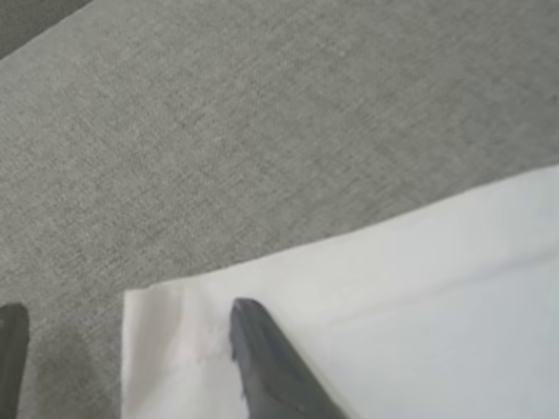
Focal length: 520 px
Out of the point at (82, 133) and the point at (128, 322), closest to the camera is the point at (128, 322).
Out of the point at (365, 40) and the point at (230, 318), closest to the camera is the point at (230, 318).
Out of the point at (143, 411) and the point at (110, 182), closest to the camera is the point at (143, 411).
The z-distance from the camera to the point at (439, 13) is 14.6 centimetres.
